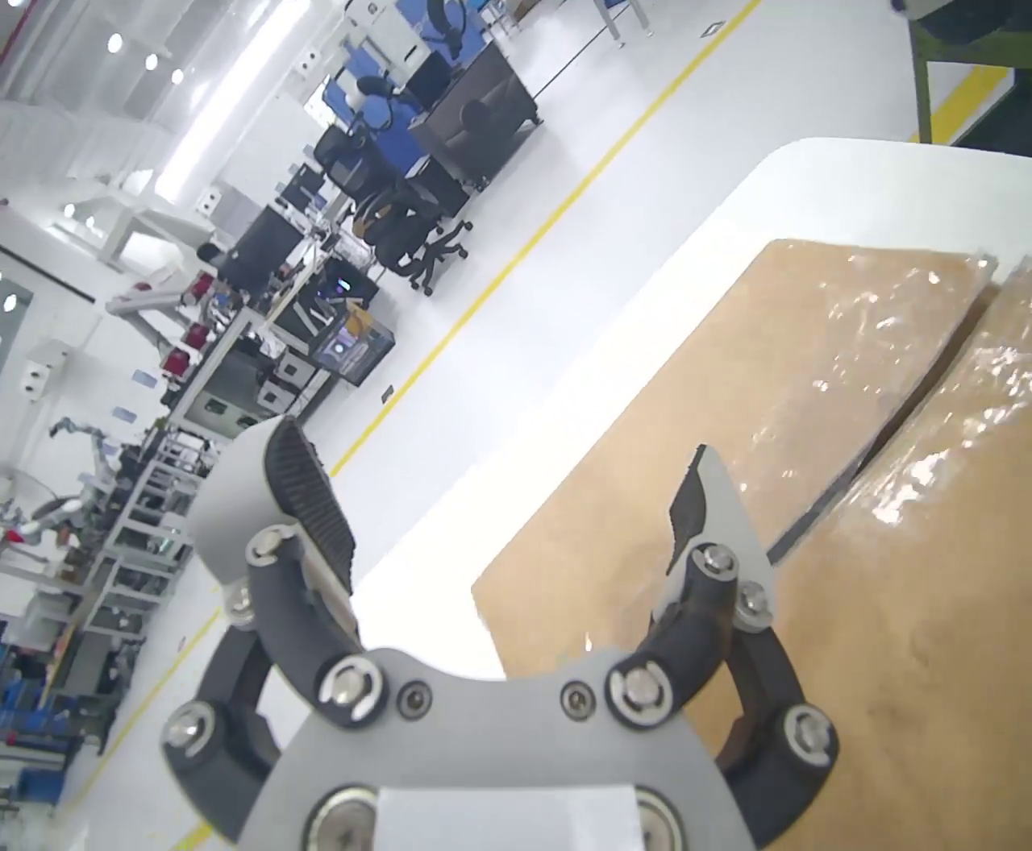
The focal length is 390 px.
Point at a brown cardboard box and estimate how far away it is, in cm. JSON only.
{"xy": [818, 344], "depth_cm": 19.1}
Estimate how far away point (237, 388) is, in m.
3.208
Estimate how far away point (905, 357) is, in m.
0.158
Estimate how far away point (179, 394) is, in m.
2.927
